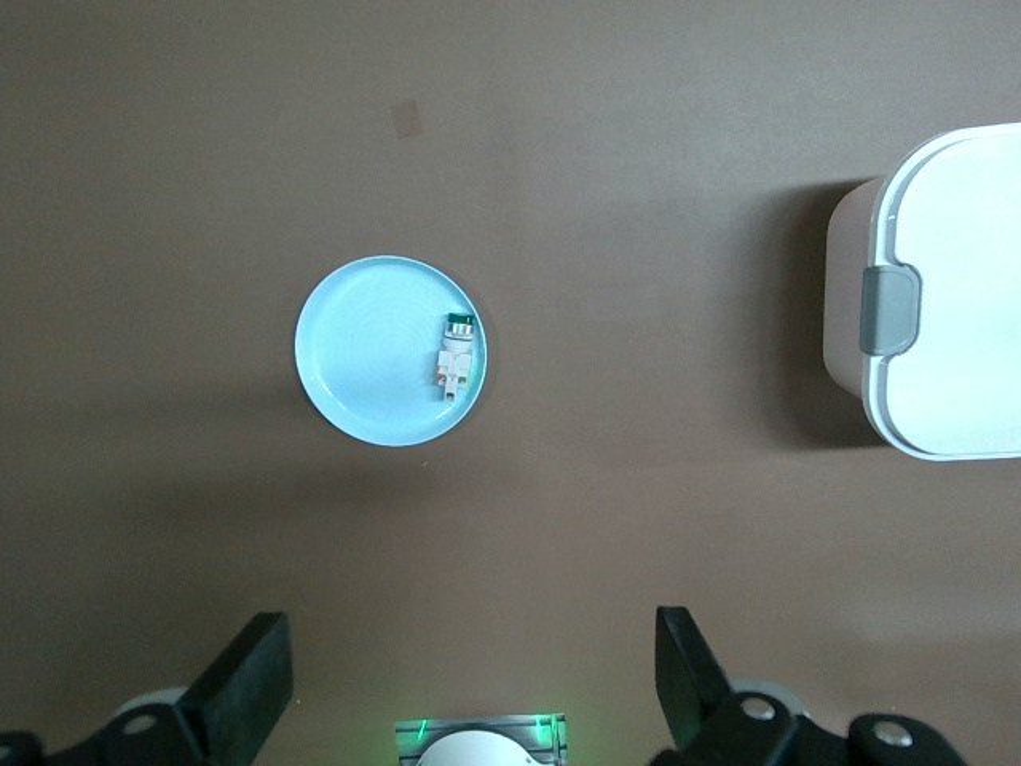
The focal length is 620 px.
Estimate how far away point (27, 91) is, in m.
0.56
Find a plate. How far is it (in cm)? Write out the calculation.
Pixel: (374, 318)
Edges: (295, 351), (485, 351)
Span in pixels = 485 − 295 = 190 px
Real span ≈ 18.5 cm
Depth = focal length × real span ÷ span in pixels = 620 × 18.5 ÷ 190 = 60.4 cm
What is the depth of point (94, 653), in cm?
69.7
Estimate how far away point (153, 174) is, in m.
0.57
